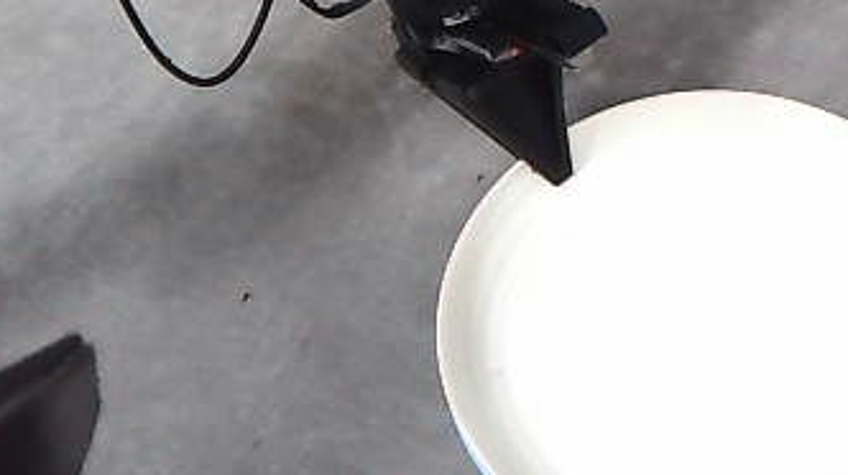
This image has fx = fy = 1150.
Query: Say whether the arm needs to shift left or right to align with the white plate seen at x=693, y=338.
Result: Right, I think.
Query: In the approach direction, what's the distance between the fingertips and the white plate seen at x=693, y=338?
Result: Around 294 mm to go.
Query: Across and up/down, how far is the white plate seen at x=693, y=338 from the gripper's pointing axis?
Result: You'd move 71 mm to the right and 189 mm down.
